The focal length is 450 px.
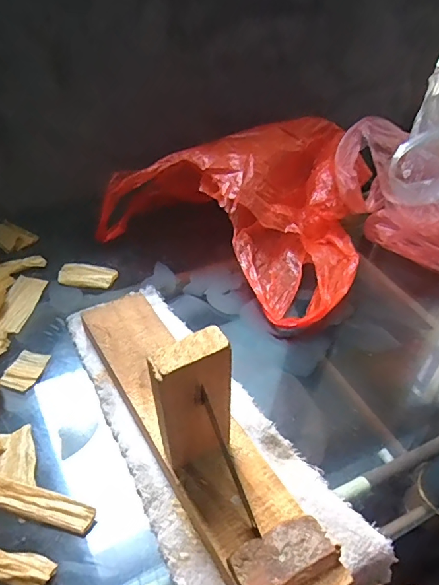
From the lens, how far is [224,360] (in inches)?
9.58

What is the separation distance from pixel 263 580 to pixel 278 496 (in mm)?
54

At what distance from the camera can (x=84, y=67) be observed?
0.50 m

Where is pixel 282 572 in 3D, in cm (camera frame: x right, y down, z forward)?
(3.4, 15.0, 23.9)

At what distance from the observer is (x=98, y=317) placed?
39.1 centimetres

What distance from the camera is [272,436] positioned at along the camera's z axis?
32.7 cm

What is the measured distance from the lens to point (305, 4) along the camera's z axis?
0.61 m

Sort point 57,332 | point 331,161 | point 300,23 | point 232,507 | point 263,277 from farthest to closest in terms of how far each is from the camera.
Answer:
1. point 300,23
2. point 331,161
3. point 263,277
4. point 57,332
5. point 232,507

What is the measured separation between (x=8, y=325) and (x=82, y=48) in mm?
306

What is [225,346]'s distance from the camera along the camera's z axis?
0.781ft

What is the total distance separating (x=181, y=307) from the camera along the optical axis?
18.03 inches

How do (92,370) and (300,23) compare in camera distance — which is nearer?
(92,370)

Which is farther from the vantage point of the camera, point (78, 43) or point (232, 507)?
point (78, 43)

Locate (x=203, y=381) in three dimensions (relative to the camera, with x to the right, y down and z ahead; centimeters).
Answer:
(-0.9, 4.9, 24.4)

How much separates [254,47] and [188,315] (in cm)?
36.8

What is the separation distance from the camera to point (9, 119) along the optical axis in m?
0.49

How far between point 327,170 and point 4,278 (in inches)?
14.79

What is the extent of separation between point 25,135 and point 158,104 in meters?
0.16

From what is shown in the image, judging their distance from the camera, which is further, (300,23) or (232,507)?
(300,23)

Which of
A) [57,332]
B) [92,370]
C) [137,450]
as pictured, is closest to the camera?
[137,450]

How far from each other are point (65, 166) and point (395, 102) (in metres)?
0.51

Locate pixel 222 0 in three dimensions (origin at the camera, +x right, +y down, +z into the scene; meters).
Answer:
(0.004, -0.334, 0.530)

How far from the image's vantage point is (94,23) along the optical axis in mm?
481
